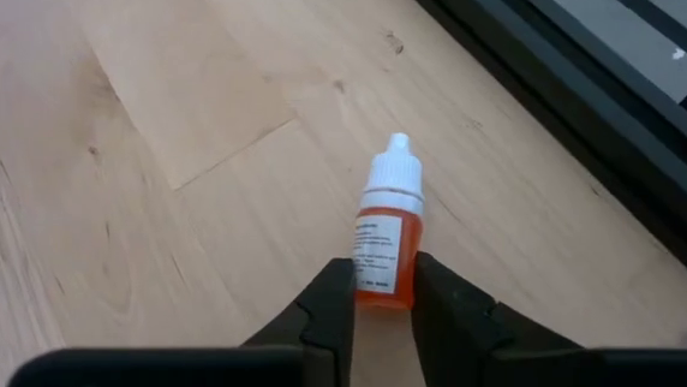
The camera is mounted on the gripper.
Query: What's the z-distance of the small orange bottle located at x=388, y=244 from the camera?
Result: approx. 9.6 centimetres
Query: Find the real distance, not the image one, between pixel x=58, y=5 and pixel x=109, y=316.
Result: approx. 12.8 centimetres
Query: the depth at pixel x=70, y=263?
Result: approx. 11.6 centimetres
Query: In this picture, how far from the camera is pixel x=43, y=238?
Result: approx. 12.0 centimetres
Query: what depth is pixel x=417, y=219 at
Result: approx. 10.2 centimetres
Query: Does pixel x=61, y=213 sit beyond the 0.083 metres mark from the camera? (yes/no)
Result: yes
